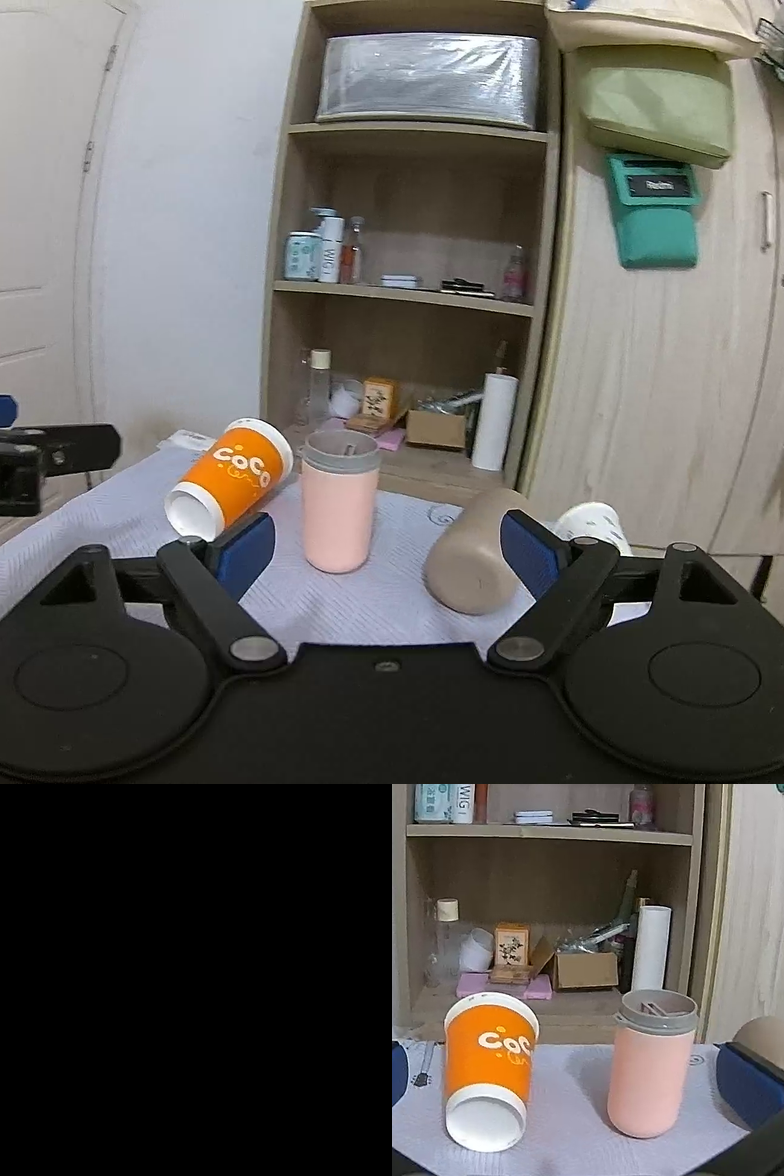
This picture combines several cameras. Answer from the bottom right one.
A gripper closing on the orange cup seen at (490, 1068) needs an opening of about 2.7 in.
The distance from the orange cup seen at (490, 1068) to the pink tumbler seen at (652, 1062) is 4.7 in.
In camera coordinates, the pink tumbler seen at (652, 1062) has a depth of 13.2 in.
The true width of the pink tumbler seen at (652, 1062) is 2.3 in.
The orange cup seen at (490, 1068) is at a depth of 13.6 in.
